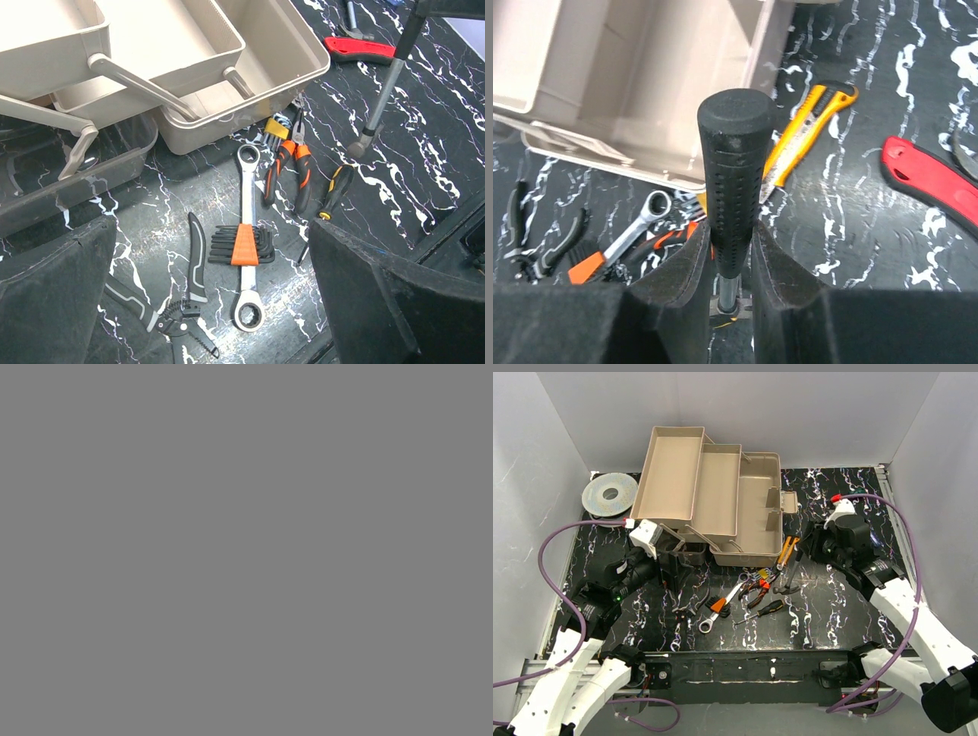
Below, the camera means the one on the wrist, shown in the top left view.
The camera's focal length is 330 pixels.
Question: How far is the wrench at (248, 203) from me, looking through this camera?
Answer: I'd say 418 millimetres.

Question: Find the distance between the screwdriver at (334, 190) and the camera.
Answer: Close to 452 millimetres.

Question: What is the depth value of pixel (181, 162)?
Answer: Maybe 420 millimetres.

Question: Is pixel (388, 262) at a shallower depth than pixel (204, 186)?
Answer: Yes.

